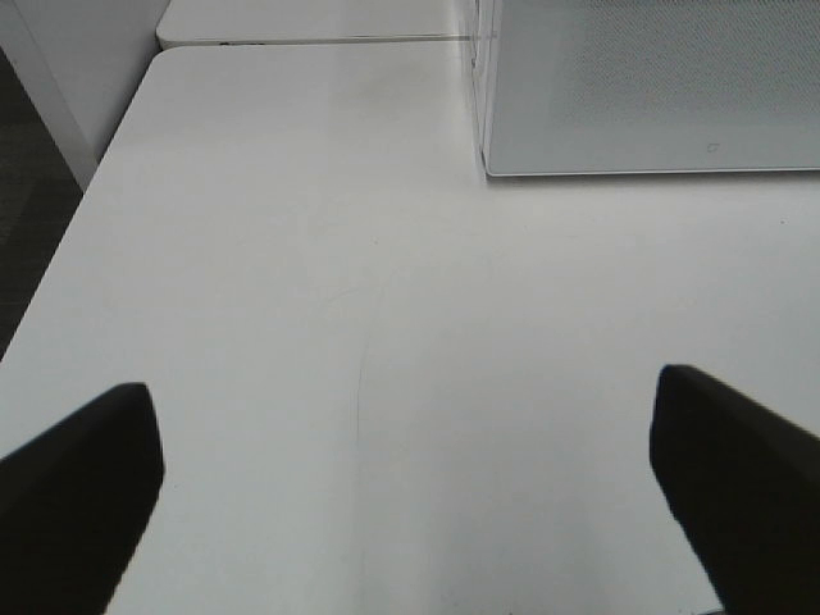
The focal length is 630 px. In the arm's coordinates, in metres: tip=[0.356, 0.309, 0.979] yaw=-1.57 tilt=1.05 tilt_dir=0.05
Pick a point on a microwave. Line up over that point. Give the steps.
Microwave: at (641, 91)
Going straight down, the gripper lands: below the picture
Gap right in the picture ≈ 0.165 m
Gap up in the picture ≈ 0.356 m
Picture right, in the arm's axes = (cos(yaw), sin(yaw)) = (cos(-1.57), sin(-1.57)) = (0.001, -1.000)
Picture up, in the arm's axes = (-sin(yaw), cos(yaw)) = (1.000, 0.001)
Move = gap right × picture right + gap up × picture up = 0.165 × (0.001, -1.000) + 0.356 × (1.000, 0.001) = (0.356, -0.165) m
New position = tip + move = (0.356, 0.309) + (0.356, -0.165) = (0.712, 0.144) m
Distance to move = √(0.356² + (-0.165)²) = 0.392 m
Lined up before moving (within 0.02 m)? 0.392 ≥ 0.02, so no
